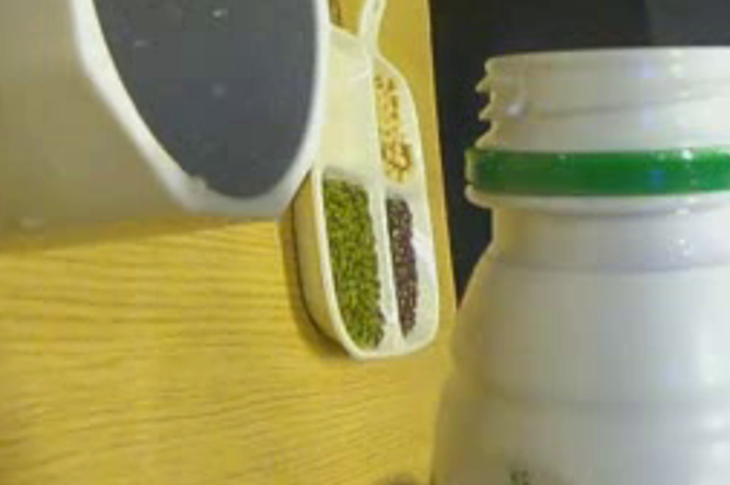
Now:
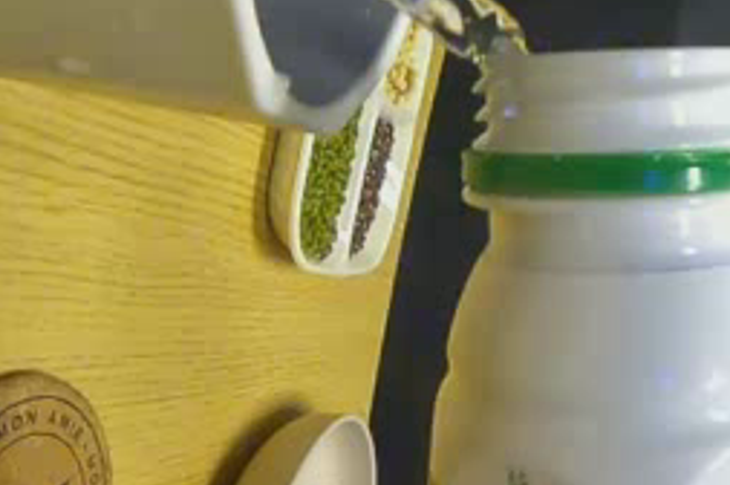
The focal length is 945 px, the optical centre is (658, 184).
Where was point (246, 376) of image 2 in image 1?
[343, 470]
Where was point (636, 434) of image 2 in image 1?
moved
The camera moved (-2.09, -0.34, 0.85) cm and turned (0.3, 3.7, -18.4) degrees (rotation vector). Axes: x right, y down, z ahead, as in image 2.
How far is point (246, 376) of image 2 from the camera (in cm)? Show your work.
Match in image 1: (343, 470)
Lens distortion: too large to triangulate
Estimated depth: about 31.6 cm
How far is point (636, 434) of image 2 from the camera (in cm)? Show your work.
Match in image 1: it moved, so can't triangulate
Estimated depth: about 8.7 cm
